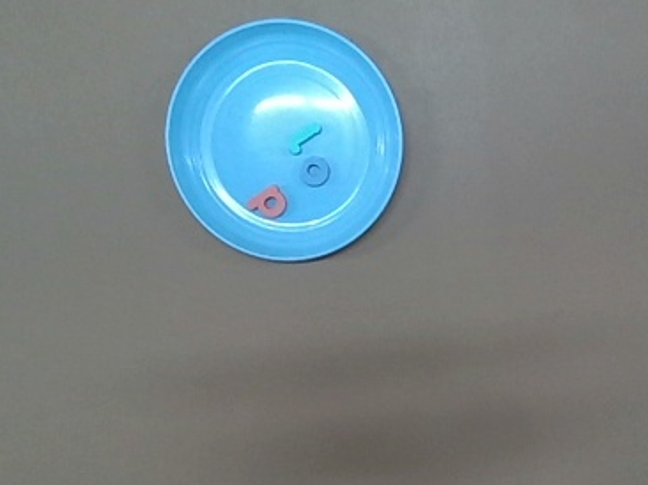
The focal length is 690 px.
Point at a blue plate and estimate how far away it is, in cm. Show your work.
Pixel: (285, 121)
Edges: (285, 20), (285, 259)
Apparent size = 259 - 20 = 239 px
True size ≈ 19.7 cm
Distance from the camera = focal length · true size / apparent size = 690 · 19.7 / 239 = 56.9 cm
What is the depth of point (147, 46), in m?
0.58
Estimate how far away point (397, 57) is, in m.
0.58
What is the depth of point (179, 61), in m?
0.58
